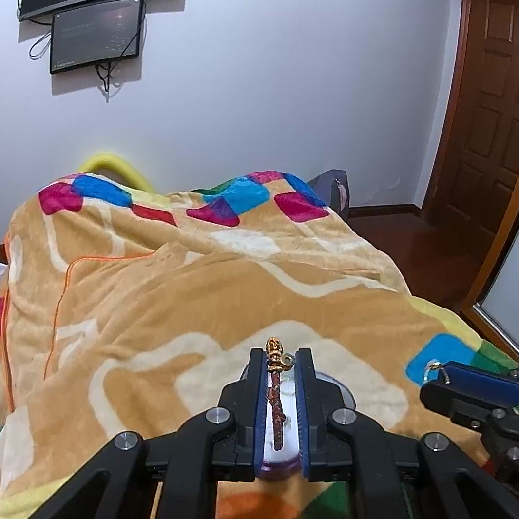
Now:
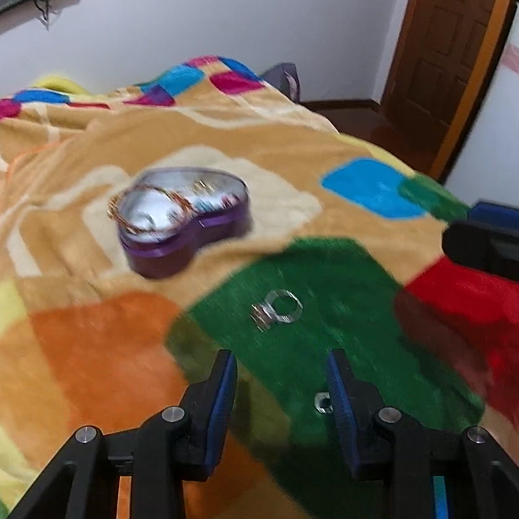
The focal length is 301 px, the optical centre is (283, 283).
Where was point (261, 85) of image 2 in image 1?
[326, 211]
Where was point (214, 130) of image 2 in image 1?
[302, 298]
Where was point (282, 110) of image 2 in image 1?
[347, 245]
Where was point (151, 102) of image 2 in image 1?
[214, 216]
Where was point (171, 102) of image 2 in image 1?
[236, 220]
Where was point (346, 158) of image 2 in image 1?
[425, 337]
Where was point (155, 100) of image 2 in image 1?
[219, 215]
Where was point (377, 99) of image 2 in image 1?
[419, 204]
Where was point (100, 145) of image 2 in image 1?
[186, 301]
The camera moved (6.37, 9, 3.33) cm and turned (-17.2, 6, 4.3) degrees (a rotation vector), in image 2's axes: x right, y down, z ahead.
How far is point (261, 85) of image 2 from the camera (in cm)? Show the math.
In image 1: (326, 211)
Lens distortion: too large to triangulate
Depth by eye ≈ 61.7 cm
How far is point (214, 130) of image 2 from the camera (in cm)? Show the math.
In image 1: (302, 298)
Lens distortion: too large to triangulate
Depth by eye ≈ 31.0 cm
